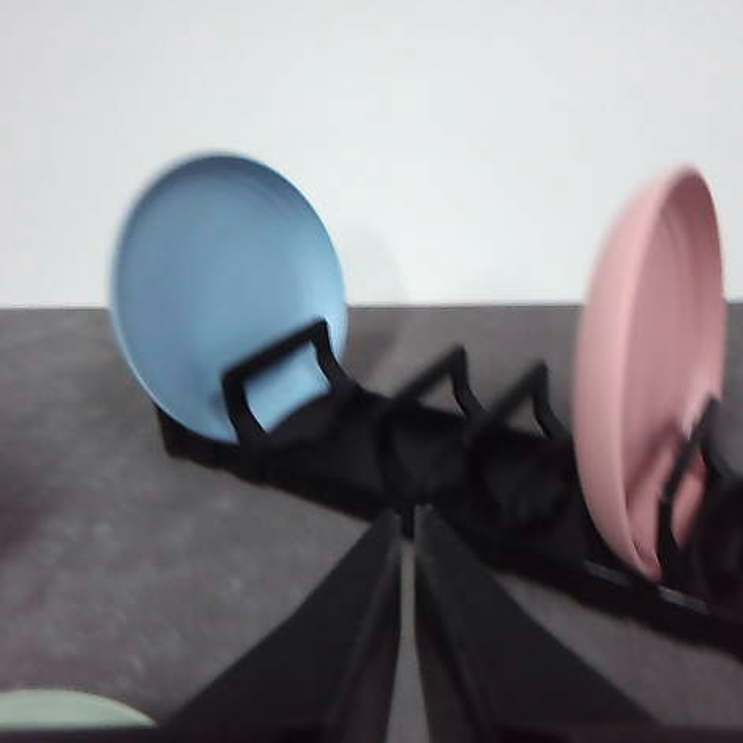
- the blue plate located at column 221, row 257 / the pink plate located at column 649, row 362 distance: 12 inches
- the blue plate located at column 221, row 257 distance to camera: 20 inches
